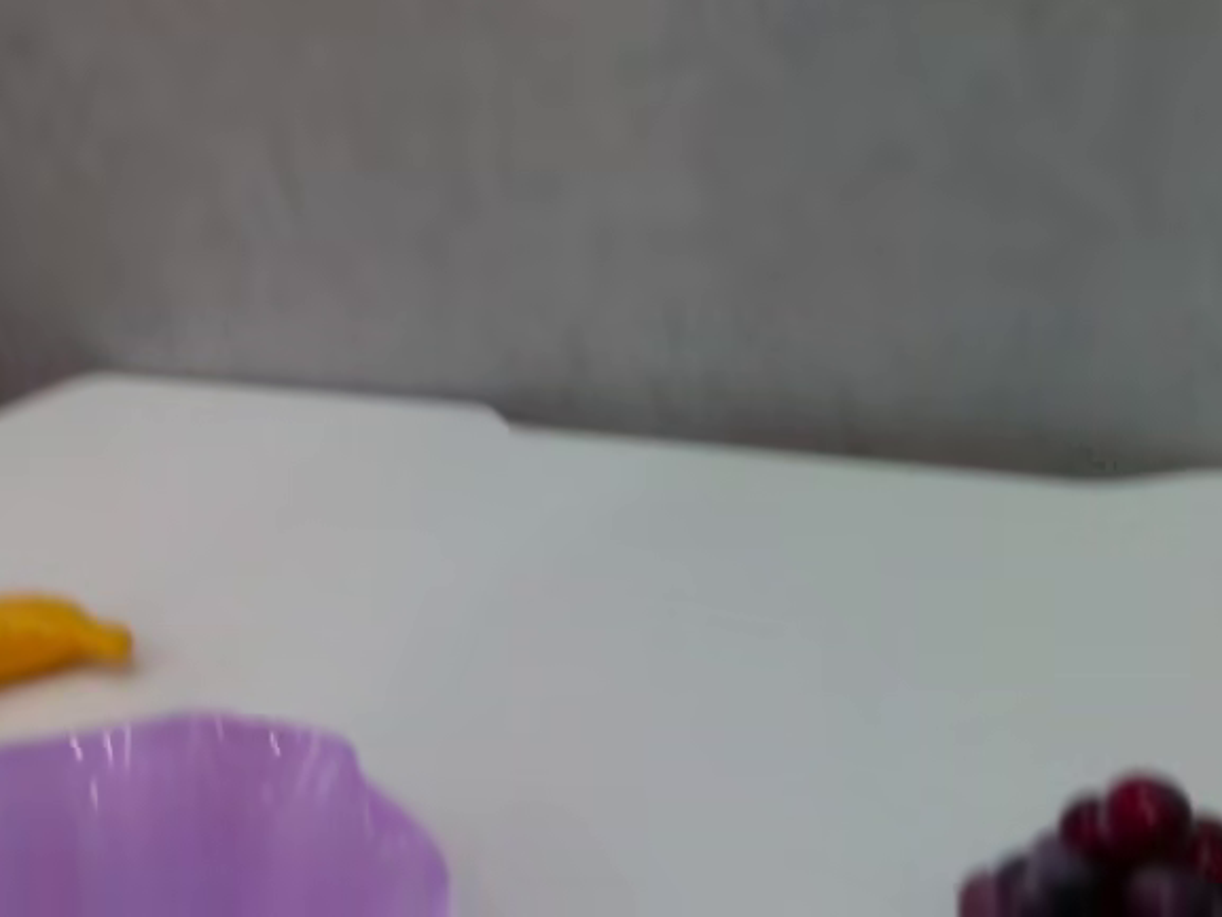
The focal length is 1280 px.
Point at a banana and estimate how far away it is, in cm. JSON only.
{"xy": [39, 642], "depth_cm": 51.8}
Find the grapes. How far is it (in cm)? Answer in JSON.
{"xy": [1146, 850], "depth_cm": 25.3}
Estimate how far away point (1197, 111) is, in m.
0.471
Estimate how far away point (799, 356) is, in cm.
60.9
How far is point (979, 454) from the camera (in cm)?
58.7
